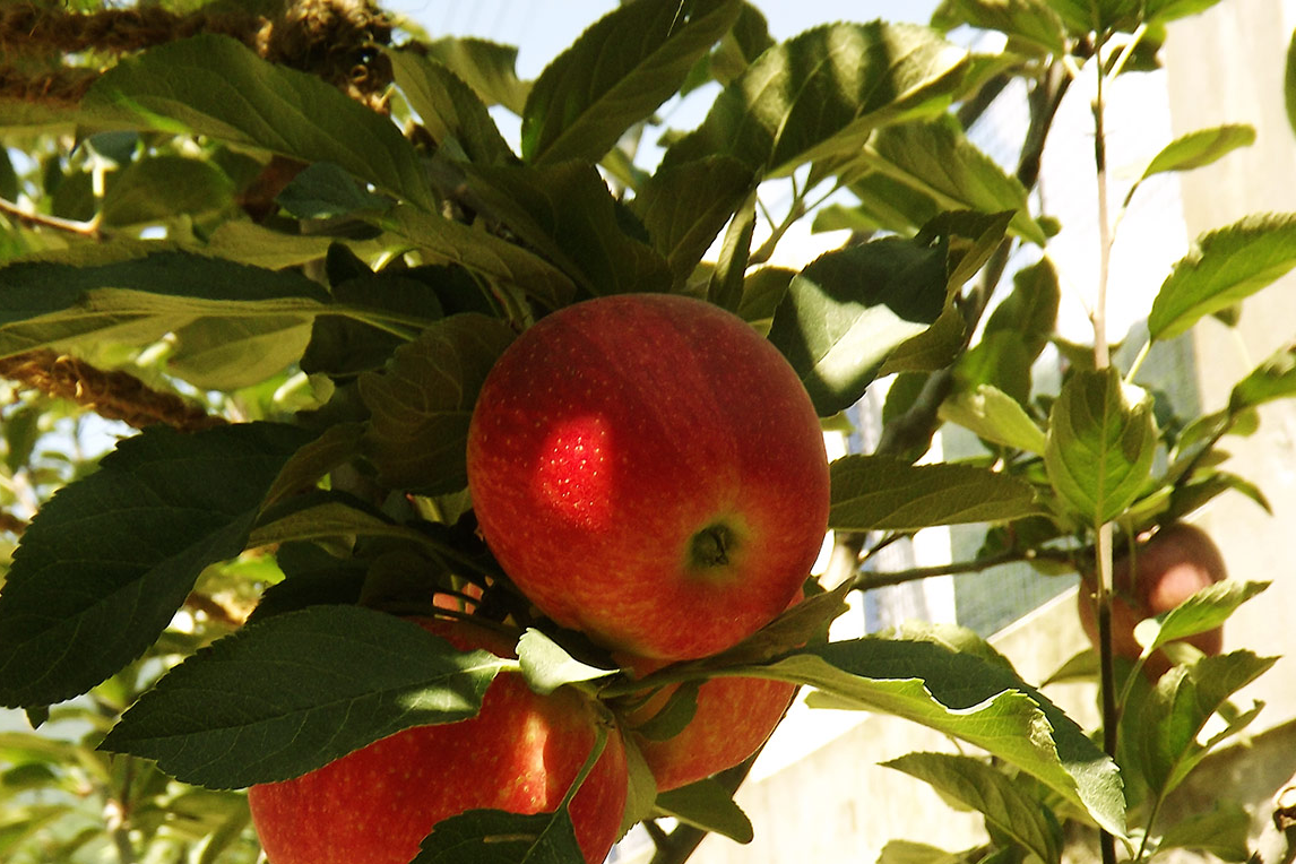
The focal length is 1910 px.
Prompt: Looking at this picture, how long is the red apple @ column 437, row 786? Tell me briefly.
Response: 8.0 centimeters or so.

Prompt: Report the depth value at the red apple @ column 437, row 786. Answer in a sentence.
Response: The red apple @ column 437, row 786 sits about 41.1 centimeters away.

